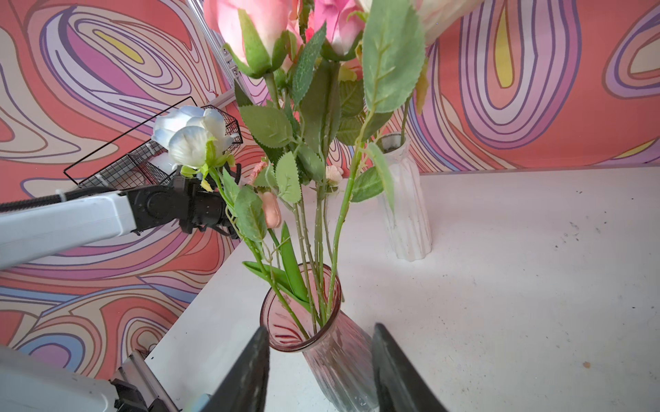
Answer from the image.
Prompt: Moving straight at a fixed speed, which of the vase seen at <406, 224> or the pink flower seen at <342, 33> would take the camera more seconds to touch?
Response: the vase

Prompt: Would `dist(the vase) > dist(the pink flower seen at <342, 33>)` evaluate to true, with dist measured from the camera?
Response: yes

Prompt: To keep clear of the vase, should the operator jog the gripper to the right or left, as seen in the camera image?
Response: left

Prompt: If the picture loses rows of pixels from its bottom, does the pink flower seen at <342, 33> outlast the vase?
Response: yes

